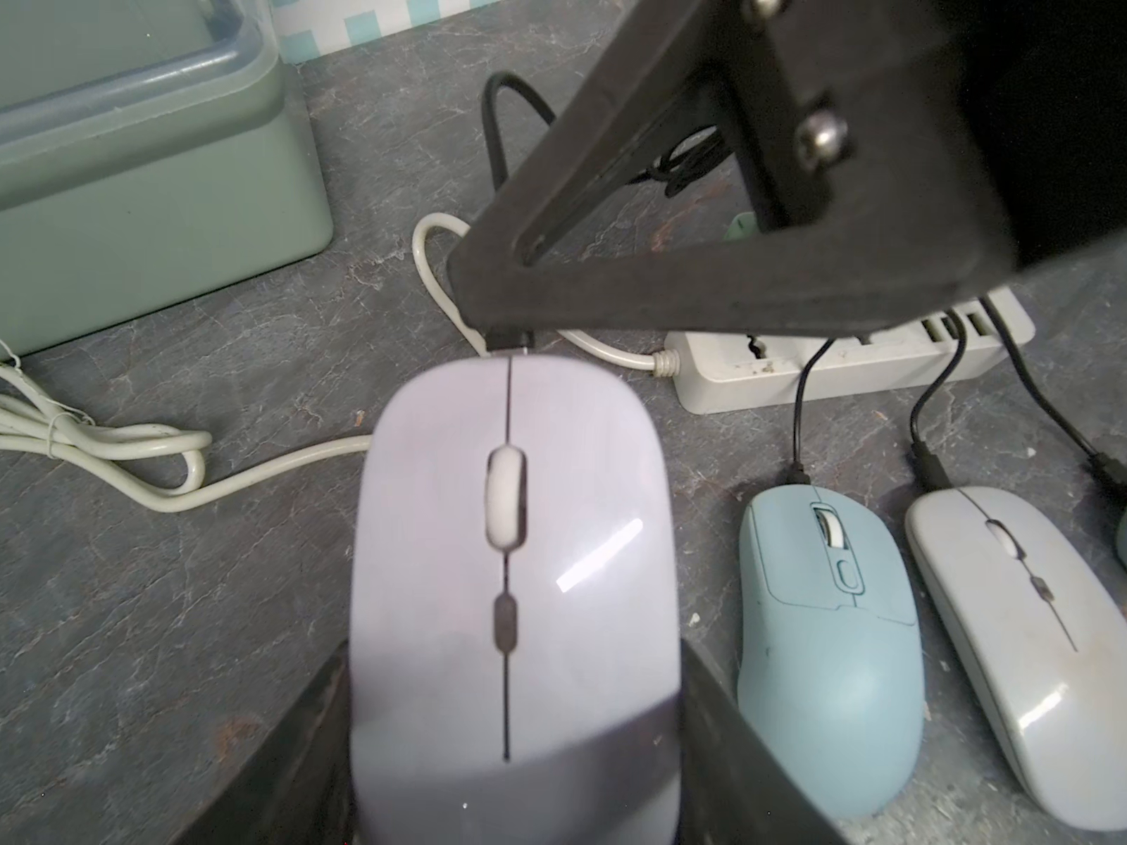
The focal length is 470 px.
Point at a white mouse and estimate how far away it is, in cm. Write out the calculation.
Pixel: (516, 603)
Opposite edges: (351, 600), (676, 600)
Apparent size = 676 - 351 = 325 px
Actual size ~ 5.5 cm
Depth = focal length * actual size / apparent size = 470 * 5.5 / 325 = 8.0 cm
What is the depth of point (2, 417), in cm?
24.3
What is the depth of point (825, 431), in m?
0.234
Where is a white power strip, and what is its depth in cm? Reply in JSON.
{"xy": [737, 371], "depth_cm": 21.8}
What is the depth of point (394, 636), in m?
0.079
